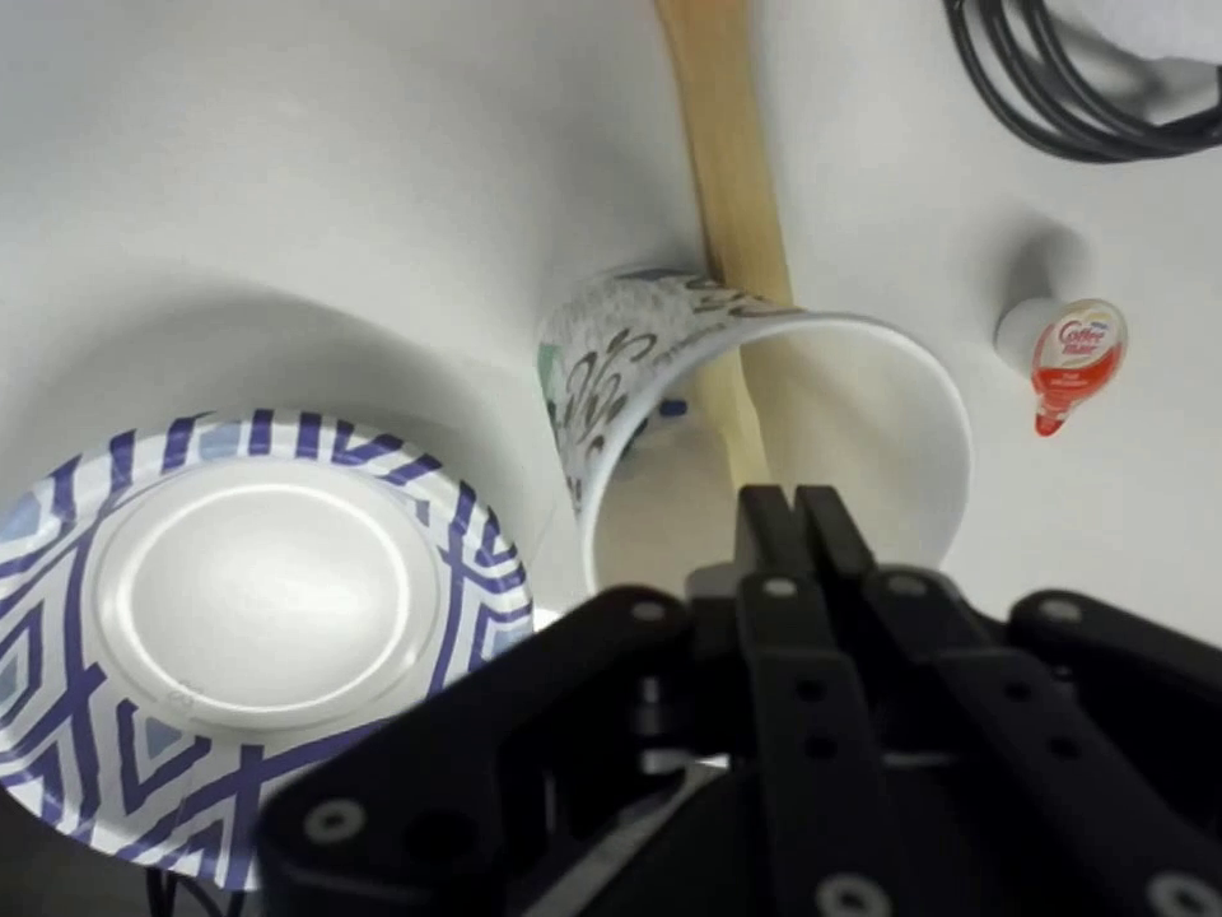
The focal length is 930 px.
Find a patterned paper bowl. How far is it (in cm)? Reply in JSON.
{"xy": [248, 577], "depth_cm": 28.1}
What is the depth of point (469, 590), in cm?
27.8
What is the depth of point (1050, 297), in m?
0.329
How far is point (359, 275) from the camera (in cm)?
26.6
